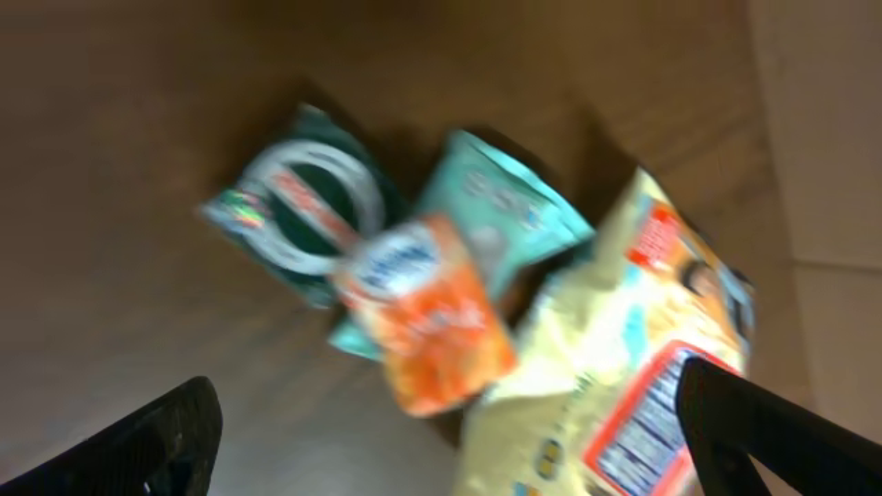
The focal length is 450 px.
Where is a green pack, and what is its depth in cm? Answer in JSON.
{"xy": [313, 200], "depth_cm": 18.3}
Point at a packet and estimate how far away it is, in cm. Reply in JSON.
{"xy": [516, 219], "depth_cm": 21.8}
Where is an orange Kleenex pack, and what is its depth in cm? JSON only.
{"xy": [408, 277], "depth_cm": 17.4}
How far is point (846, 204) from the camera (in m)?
0.31
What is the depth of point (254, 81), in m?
0.20
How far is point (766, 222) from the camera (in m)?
0.34
